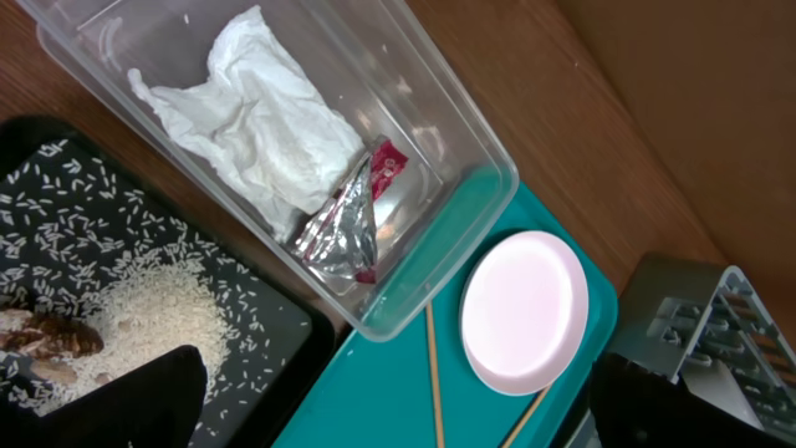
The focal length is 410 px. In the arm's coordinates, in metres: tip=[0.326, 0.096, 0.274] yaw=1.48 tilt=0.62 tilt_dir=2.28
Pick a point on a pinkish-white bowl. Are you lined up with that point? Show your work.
Pinkish-white bowl: at (526, 291)
Spot straight below the gripper: (252, 255)
Gap right in the picture ≈ 0.304 m
Gap up in the picture ≈ -0.052 m
Picture right, in the arm's axes = (cos(yaw), sin(yaw)) = (cos(1.48), sin(1.48)) = (0.091, 0.996)
Picture up, in the arm's axes = (-sin(yaw), cos(yaw)) = (-0.996, 0.091)
Move = gap right · picture right + gap up · picture up = 0.304 · (0.091, 0.996) + (-0.052) · (-0.996, 0.091) = (0.079, 0.298) m
New position = tip + move = (0.326, 0.096) + (0.079, 0.298) = (0.405, 0.394) m
Distance to move = √(0.079² + 0.298²) = 0.308 m
Lined up (within 0.02 m)? 0.308 ≥ 0.02, so no
